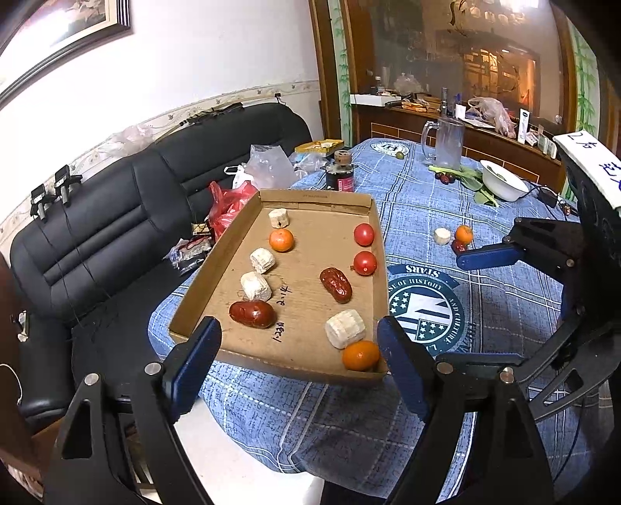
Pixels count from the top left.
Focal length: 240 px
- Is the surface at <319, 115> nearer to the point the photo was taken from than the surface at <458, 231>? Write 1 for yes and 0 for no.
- 0
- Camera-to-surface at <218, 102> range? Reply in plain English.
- The surface at <218, 102> appears at a camera distance of 113.4 centimeters.
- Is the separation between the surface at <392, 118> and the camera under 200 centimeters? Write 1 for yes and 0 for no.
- 1
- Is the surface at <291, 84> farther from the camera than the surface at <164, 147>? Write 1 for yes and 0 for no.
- 1
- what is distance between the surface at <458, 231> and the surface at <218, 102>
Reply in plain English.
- The segment joining the surface at <458, 231> and the surface at <218, 102> has a length of 137.9 centimeters.
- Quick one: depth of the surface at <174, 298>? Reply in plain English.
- The picture puts the surface at <174, 298> at a depth of 29.6 centimeters.
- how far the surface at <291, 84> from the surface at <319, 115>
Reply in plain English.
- A straight line from the surface at <291, 84> to the surface at <319, 115> would be 34.6 centimeters long.
